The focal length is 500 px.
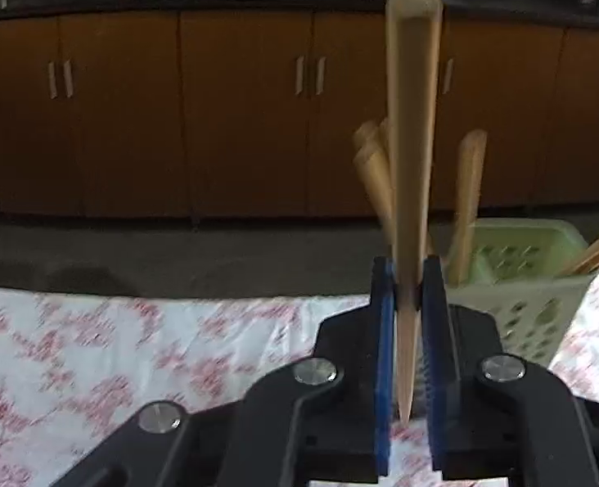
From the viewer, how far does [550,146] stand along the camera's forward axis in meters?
1.53

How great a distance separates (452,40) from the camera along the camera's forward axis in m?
1.32

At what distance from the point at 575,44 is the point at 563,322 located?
1393 millimetres

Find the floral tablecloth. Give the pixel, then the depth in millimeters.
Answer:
[83, 353], 416 millimeters

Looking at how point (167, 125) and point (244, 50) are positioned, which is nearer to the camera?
point (244, 50)

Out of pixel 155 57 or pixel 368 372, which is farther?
pixel 155 57

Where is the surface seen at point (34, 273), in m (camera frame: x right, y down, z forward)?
(-0.848, 0.130, 1.447)

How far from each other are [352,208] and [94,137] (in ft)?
2.82

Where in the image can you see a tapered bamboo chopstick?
[414,140]

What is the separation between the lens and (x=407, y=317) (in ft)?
0.40

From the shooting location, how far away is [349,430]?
0.08 meters

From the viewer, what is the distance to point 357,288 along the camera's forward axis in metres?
1.45

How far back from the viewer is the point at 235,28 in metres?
1.28

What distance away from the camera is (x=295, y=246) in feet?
5.29

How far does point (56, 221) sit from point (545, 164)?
175.2 centimetres

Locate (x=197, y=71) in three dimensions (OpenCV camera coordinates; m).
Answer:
(-0.302, -0.469, 1.349)

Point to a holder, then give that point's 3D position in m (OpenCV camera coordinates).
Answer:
[520, 295], at (0.136, 0.037, 0.294)

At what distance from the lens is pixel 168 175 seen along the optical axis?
1.53 m

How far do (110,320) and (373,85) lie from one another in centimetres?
115.1

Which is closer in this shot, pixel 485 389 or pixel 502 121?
pixel 485 389
